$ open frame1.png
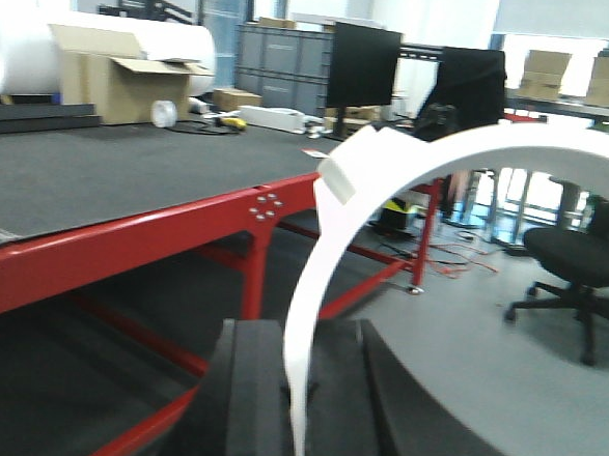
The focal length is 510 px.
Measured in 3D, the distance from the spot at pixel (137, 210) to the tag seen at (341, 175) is 80 centimeters.
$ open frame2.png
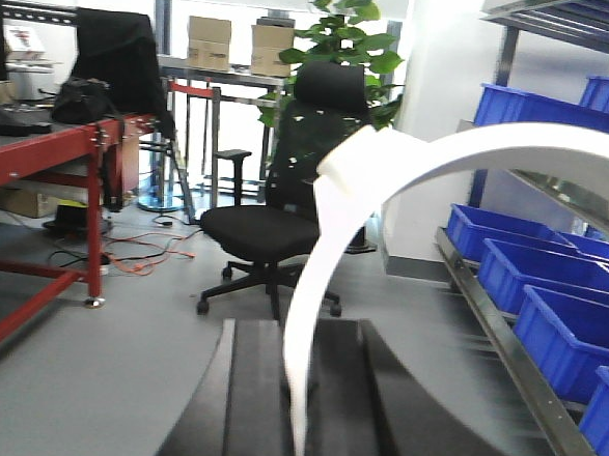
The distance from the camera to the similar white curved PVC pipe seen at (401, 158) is 11 centimeters.
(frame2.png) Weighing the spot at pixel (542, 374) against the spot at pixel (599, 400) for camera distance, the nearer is the spot at pixel (599, 400).
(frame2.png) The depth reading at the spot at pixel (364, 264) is 299 centimeters.
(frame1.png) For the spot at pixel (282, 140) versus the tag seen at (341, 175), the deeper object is the spot at pixel (282, 140).
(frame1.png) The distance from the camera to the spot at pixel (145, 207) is 103 centimeters.
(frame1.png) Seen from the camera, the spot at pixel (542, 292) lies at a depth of 296 centimeters.
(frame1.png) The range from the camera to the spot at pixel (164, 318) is 232 centimeters.
